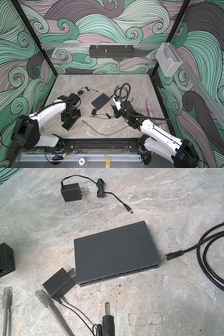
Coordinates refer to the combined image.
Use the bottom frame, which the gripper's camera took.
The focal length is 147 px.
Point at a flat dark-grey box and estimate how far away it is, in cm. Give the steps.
Location: (115, 250)
Opposite edges: (75, 263), (154, 243)
Size in pixels = sqrt((154 - 75)**2 + (263 - 243)**2) = 81 px
Actual size ~ 16.1 cm
Distance from the camera = focal length * actual size / size in pixels = 147 * 16.1 / 81 = 29.2 cm
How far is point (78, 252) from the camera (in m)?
0.309
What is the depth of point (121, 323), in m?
0.250
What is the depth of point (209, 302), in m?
0.244
